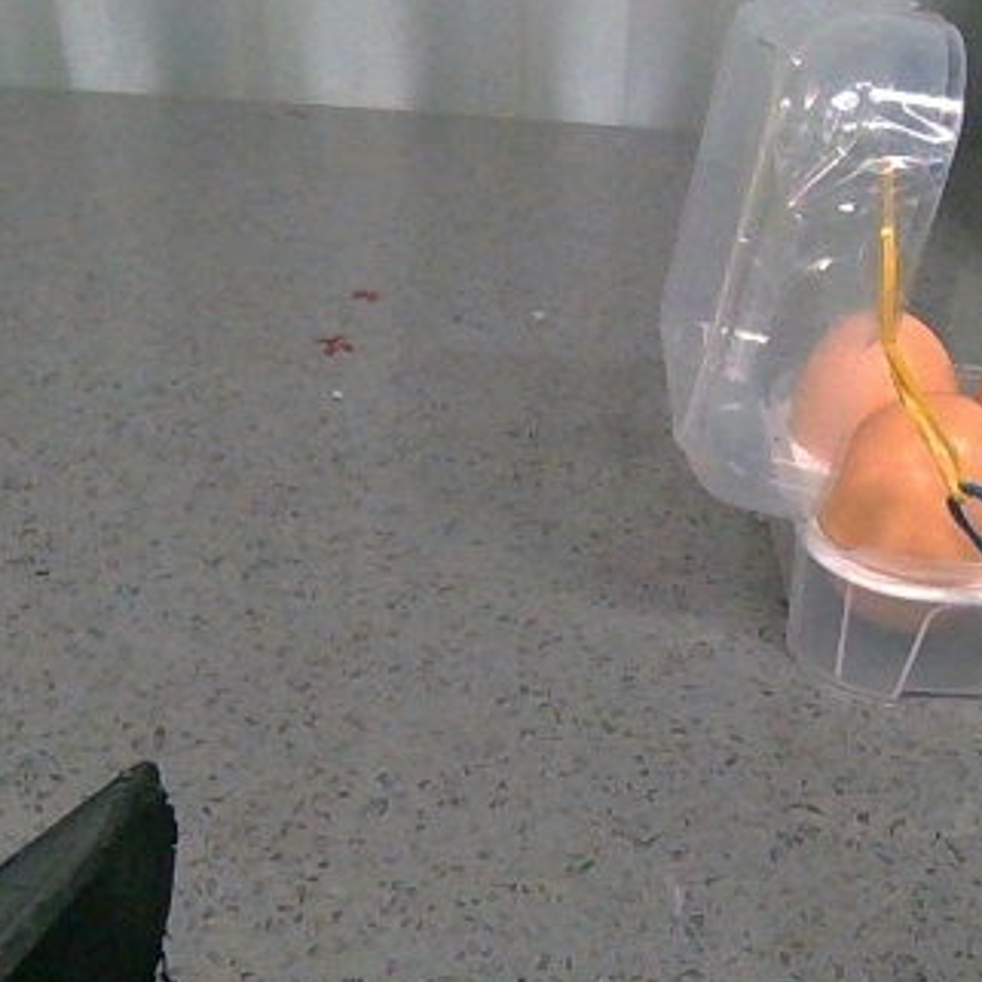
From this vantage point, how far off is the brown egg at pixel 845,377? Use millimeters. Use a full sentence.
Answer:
Measured from the camera, the brown egg at pixel 845,377 is 271 mm away.
